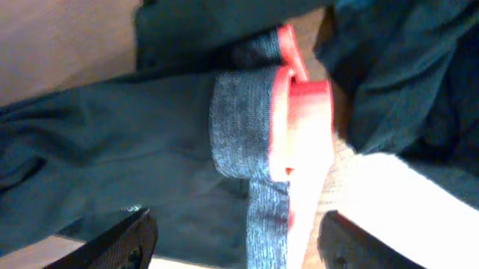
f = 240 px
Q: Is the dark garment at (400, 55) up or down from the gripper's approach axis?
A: Up.
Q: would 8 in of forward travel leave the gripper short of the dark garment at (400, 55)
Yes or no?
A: No.
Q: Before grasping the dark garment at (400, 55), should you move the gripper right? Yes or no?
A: Yes.
